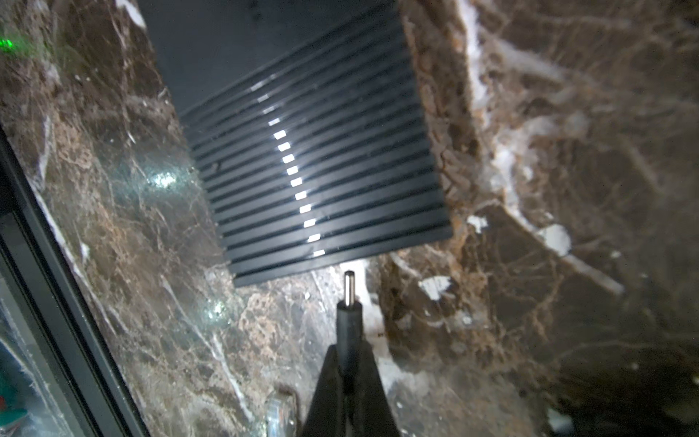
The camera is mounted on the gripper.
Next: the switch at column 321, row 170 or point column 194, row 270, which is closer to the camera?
Pretty sure it's the switch at column 321, row 170.

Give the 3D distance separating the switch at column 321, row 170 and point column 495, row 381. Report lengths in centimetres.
Somewhere around 9.5 centimetres.

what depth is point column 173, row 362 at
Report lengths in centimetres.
13.3 centimetres or so.

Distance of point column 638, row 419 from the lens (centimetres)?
That's 8.0 centimetres.

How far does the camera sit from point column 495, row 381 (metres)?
That's 0.089 metres.

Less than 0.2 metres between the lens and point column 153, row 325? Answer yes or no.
Yes.

